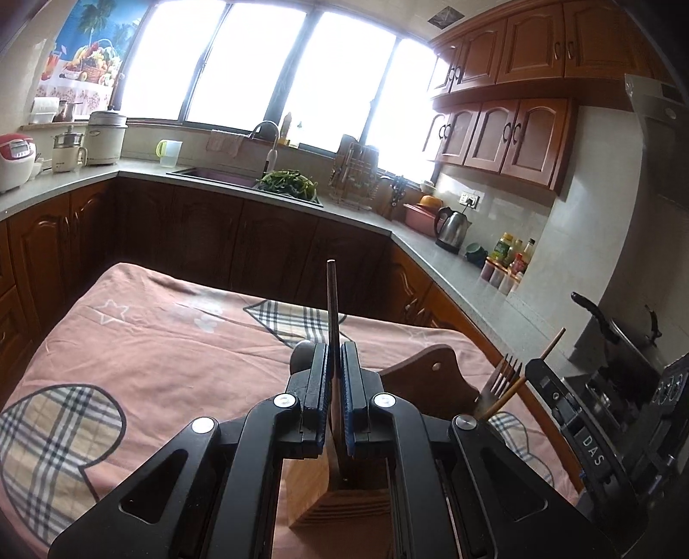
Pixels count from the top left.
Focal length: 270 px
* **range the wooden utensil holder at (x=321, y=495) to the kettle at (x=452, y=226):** 144.6 cm
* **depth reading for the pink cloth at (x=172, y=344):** 30.3 cm
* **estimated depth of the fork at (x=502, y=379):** 18.5 cm
